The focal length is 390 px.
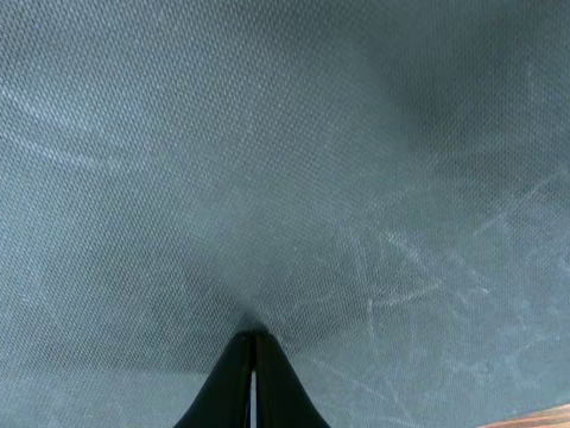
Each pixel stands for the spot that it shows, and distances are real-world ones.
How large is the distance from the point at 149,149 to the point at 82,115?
0.041ft

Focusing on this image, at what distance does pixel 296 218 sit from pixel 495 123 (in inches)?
1.70

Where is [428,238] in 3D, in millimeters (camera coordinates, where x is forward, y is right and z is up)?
(86, 31, -5)

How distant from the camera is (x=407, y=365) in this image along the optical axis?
10.3cm

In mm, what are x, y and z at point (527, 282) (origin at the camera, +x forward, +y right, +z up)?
(96, 58, -16)

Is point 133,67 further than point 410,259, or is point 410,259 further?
point 410,259

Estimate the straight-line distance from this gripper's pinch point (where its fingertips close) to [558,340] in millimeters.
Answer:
82

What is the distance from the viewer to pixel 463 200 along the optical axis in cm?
8.3

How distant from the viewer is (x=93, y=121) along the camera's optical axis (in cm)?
6.6

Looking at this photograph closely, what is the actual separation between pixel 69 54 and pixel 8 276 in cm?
4.8

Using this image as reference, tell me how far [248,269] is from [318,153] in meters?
0.029

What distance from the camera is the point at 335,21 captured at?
0.065 metres

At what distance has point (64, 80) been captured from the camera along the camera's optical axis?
6.2cm

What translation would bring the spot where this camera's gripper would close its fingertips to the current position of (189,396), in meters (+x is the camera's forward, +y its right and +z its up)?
(0.003, -0.017, -0.013)

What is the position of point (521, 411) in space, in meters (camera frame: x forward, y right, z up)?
(0.121, 0.072, -0.060)

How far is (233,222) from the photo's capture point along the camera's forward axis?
78mm

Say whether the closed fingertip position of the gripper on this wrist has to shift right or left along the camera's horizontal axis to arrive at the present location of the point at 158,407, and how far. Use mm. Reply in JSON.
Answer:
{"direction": "left", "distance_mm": 25}

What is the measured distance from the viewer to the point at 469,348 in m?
0.104

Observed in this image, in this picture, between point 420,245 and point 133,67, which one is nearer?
point 133,67

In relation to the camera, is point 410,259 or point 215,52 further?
point 410,259

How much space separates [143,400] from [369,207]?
75mm

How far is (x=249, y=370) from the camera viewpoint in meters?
0.084

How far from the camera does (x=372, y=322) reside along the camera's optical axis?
0.311 feet

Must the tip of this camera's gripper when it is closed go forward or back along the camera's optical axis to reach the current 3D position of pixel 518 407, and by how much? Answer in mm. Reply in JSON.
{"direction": "forward", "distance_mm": 25}

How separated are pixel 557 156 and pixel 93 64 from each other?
9.1cm
